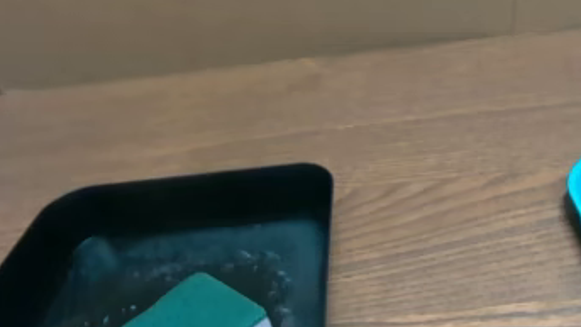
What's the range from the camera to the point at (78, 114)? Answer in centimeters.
58.9 centimeters
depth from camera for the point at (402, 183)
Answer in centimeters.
38.4 centimeters
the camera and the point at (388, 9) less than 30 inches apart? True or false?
true
